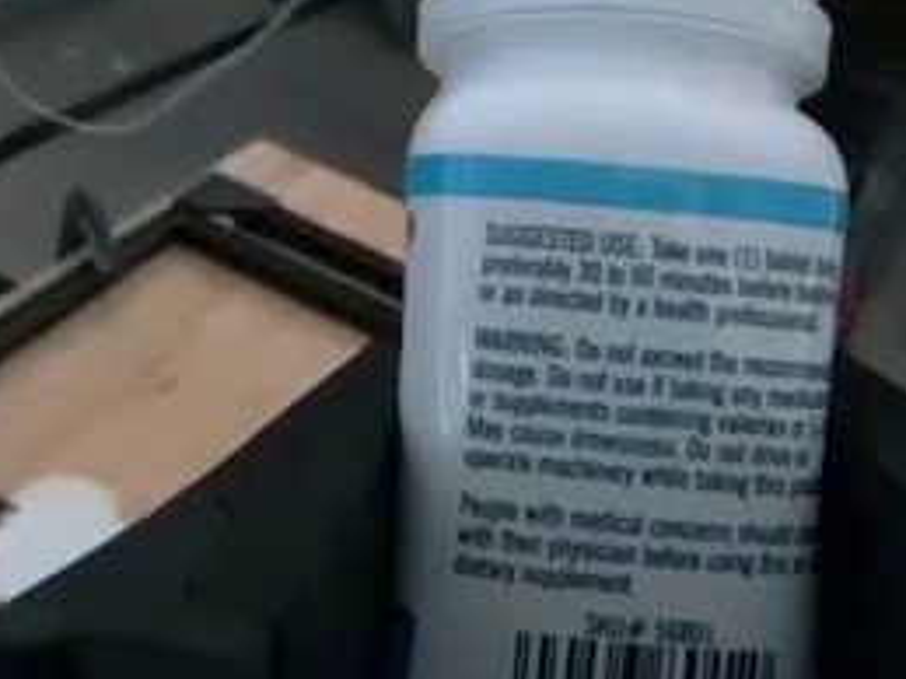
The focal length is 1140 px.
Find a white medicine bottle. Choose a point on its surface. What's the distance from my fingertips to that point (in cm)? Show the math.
Where the fingertips would meet: at (598, 403), depth ≈ 11.0 cm
White medicine bottle: at (617, 355), depth ≈ 8.3 cm
Ahead = object depth − fingertip depth = 8.3 − 11.0 = -2.7 cm
Right of the fingertips ≈ -0.1 cm
Down from the fingertips ≈ -0.8 cm
Straight-line distance = √(ahead² + right² + down²) = √((-2.7)² + (-0.1)² + (-0.8)²) = 2.8 cm
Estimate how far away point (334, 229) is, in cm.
87.7
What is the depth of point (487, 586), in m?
0.083
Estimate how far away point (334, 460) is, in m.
0.078
